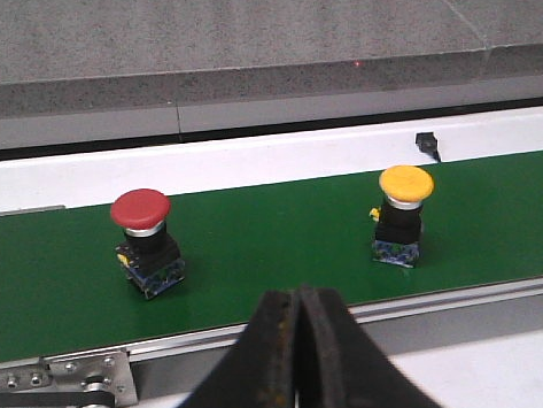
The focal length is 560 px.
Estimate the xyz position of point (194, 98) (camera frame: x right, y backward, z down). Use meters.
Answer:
(-0.087, -0.641, -0.120)

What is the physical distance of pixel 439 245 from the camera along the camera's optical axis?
17.62 inches

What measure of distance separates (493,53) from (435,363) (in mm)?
392

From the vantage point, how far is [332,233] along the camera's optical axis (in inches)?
18.18

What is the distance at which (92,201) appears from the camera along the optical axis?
0.601 metres

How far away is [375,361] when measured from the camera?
0.086 m

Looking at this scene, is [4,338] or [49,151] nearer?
[4,338]

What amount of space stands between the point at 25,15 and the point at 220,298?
510 mm

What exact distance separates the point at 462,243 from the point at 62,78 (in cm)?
43.5

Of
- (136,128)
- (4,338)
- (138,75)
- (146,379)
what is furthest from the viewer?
(136,128)

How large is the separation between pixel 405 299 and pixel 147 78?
0.373m

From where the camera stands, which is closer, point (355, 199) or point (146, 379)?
point (146, 379)

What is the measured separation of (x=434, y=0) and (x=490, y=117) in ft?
0.600

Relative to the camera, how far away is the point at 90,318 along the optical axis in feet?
1.323

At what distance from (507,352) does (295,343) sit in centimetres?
41.4

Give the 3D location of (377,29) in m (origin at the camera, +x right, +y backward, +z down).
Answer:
(0.130, -0.689, -0.215)

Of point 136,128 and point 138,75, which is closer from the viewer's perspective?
point 138,75

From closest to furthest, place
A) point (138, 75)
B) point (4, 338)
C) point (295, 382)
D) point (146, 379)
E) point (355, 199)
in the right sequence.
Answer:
1. point (295, 382)
2. point (4, 338)
3. point (146, 379)
4. point (355, 199)
5. point (138, 75)

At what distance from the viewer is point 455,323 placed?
47.5 cm

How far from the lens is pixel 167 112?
2.156 feet

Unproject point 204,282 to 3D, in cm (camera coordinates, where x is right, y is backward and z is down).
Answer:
(-5.0, -42.6, 5.9)

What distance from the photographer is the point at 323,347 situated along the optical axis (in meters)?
0.092

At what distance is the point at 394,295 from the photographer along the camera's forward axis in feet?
1.348
